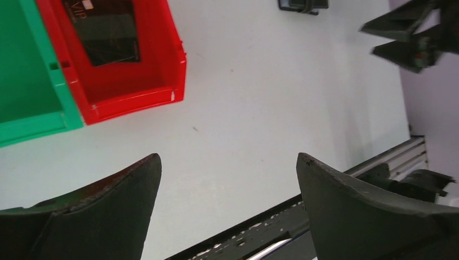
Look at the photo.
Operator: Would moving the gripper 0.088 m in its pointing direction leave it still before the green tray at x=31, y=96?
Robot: yes
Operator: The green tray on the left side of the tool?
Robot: yes
